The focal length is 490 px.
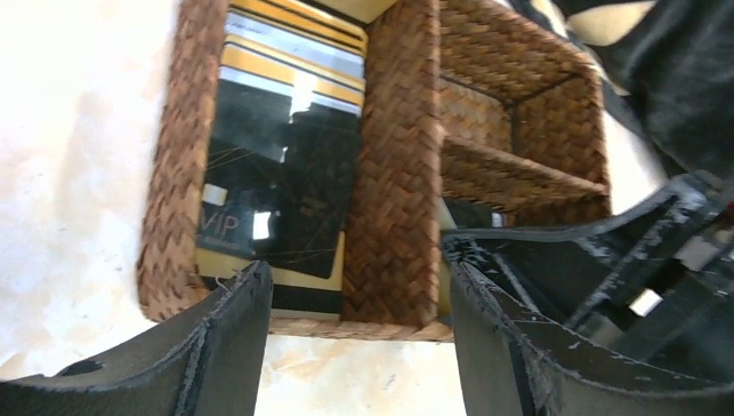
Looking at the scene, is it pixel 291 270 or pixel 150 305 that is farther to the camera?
pixel 291 270

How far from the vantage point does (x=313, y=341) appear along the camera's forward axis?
26.6 centimetres

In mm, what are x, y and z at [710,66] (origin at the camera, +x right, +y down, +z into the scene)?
(297, -122, 426)

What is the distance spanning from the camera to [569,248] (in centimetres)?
19.8

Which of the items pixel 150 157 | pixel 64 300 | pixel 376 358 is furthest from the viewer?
pixel 376 358

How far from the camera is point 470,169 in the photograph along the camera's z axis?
0.283m

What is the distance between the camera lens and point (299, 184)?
0.867 feet

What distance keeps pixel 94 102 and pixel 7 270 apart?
83 millimetres

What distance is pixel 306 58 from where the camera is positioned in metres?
0.272

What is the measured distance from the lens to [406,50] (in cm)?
26.4

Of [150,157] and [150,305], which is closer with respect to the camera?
[150,305]

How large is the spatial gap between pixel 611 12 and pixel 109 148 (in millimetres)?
413

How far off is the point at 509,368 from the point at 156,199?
170 mm

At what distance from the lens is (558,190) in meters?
0.309

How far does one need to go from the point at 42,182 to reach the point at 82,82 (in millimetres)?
51

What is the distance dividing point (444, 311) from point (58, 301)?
16.6cm

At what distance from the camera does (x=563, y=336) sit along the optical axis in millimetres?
91

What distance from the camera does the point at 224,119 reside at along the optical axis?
0.243 m

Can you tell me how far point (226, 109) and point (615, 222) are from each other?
181 mm

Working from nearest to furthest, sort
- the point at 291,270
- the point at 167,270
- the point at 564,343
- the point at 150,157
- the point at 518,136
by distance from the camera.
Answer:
1. the point at 564,343
2. the point at 167,270
3. the point at 150,157
4. the point at 291,270
5. the point at 518,136

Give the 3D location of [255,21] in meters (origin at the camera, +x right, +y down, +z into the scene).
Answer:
(-0.059, -0.098, 0.259)

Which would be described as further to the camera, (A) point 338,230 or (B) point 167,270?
(A) point 338,230

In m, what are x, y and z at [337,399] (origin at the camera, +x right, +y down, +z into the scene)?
(-0.016, 0.104, 0.268)
